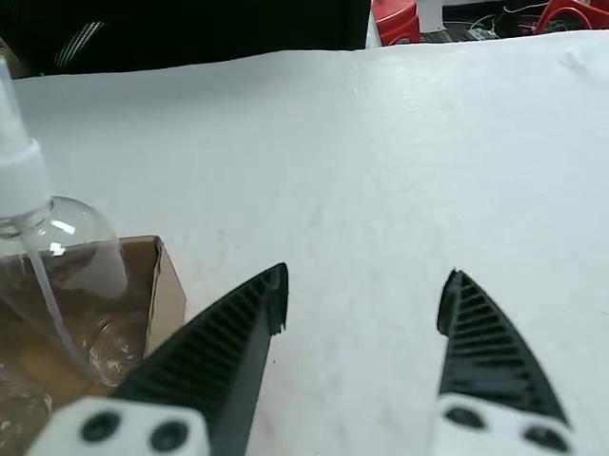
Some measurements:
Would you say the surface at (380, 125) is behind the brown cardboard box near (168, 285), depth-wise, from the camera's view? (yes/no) yes
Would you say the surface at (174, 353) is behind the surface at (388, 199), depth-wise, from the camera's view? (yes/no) no
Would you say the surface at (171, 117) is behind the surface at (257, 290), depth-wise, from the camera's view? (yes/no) yes
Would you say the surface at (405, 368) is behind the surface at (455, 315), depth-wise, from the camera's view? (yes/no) yes
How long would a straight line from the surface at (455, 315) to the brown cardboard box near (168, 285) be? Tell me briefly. 5.5 inches
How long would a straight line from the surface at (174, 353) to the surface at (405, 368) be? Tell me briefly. It comes to 5.7 inches.
